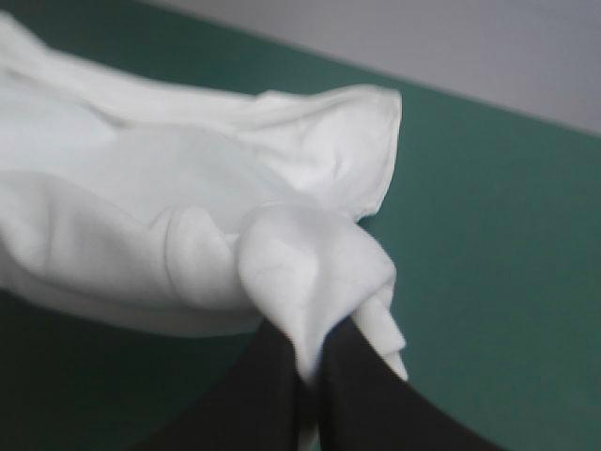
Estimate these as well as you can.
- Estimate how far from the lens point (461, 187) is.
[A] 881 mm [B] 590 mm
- [B]
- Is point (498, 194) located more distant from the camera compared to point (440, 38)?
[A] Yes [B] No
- [B]
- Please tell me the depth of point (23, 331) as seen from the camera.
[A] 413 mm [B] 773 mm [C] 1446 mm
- [A]
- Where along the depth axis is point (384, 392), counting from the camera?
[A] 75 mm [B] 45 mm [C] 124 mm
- [A]
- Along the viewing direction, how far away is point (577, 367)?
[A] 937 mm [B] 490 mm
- [B]
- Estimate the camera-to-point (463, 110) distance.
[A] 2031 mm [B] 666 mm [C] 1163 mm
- [B]
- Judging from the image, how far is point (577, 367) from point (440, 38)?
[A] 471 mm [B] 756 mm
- [A]
